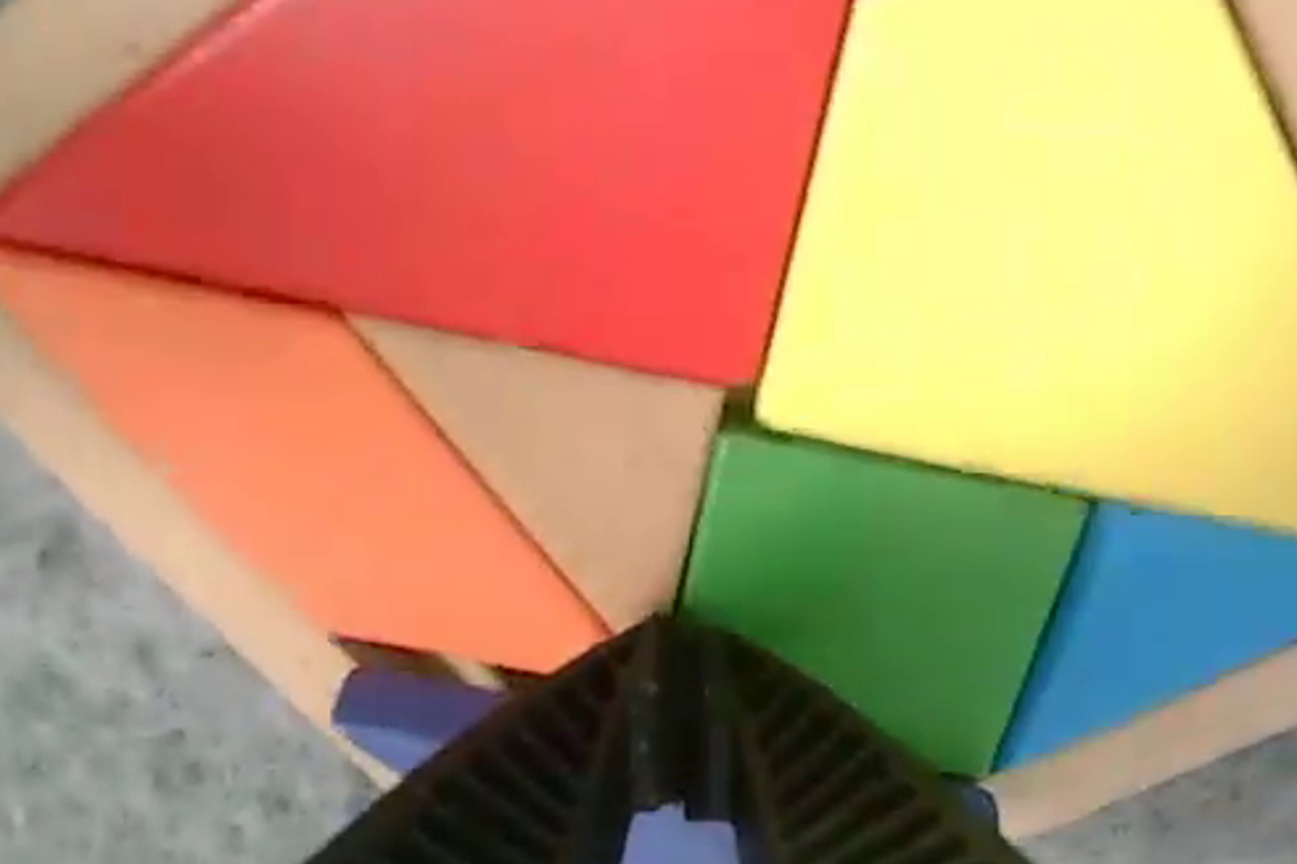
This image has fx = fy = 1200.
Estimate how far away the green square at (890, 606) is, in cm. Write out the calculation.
Physical span ≈ 3.7 cm
Edge pixels: (691, 564), (1040, 639)
Span in pixels = √((1040 − 691)² + (639 − 564)²) = 357 px
Distance = focal length × physical span ÷ span in pixels = 1200 × 3.7 ÷ 357 = 12.4 cm
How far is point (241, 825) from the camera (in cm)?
15.2
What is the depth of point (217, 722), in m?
0.144
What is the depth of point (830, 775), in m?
0.103
